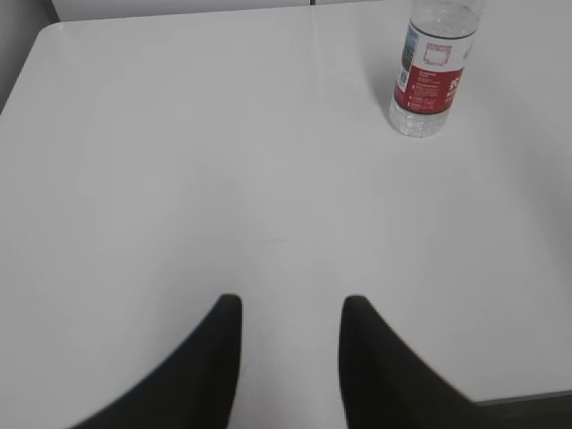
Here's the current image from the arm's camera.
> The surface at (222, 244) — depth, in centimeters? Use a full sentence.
The estimated depth of the surface at (222, 244) from the camera is 36.4 cm.
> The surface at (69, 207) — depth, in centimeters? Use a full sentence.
The estimated depth of the surface at (69, 207) from the camera is 39.2 cm.
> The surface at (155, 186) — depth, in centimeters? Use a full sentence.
The estimated depth of the surface at (155, 186) from the camera is 40.6 cm.
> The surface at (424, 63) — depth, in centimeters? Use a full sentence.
The estimated depth of the surface at (424, 63) from the camera is 38.0 cm.
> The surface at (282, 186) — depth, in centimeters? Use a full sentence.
The estimated depth of the surface at (282, 186) from the camera is 40.3 cm.
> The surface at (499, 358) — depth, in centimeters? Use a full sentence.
The estimated depth of the surface at (499, 358) from the camera is 29.9 cm.
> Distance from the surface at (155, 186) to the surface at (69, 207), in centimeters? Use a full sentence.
In the real scene, the surface at (69, 207) and the surface at (155, 186) are separated by 7.6 cm, point to point.
